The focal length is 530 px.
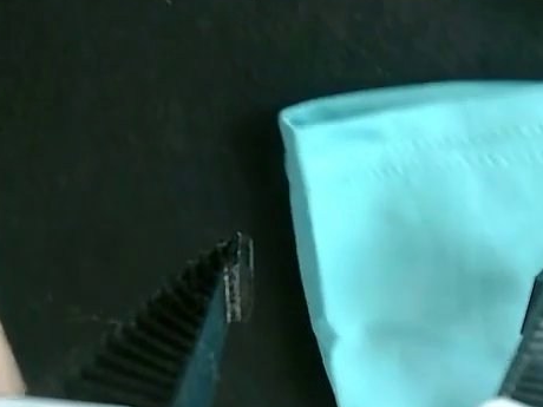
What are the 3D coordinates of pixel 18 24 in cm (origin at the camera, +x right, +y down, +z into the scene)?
(-7.4, -5.3, 15.4)

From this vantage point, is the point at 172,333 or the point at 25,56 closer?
the point at 172,333

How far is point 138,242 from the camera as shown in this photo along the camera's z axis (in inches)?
6.82

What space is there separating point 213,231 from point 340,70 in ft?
0.21

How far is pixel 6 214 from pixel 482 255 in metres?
0.14

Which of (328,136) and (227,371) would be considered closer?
(328,136)

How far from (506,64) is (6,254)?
0.547ft

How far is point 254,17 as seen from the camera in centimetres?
15.4

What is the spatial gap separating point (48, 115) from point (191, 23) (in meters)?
0.05

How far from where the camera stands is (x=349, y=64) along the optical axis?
158mm

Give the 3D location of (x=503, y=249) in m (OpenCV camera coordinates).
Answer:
(0.064, 0.013, 0.151)

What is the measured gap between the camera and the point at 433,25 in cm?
15.6

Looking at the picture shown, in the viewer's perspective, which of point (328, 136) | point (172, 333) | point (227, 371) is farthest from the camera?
point (227, 371)

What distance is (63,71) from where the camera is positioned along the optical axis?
15.8 centimetres

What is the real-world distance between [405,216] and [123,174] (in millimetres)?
86

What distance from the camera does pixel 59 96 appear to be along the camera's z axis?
160mm

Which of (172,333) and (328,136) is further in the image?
(328,136)

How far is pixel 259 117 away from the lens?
0.16 metres

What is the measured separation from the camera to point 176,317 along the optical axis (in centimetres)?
10.5

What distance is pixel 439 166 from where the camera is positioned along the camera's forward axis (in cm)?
14.7

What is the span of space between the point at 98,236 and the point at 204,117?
52 millimetres

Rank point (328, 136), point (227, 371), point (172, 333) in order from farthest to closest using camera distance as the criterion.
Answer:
1. point (227, 371)
2. point (328, 136)
3. point (172, 333)

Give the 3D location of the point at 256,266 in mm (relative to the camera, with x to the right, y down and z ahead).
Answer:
(-5, 20, 176)
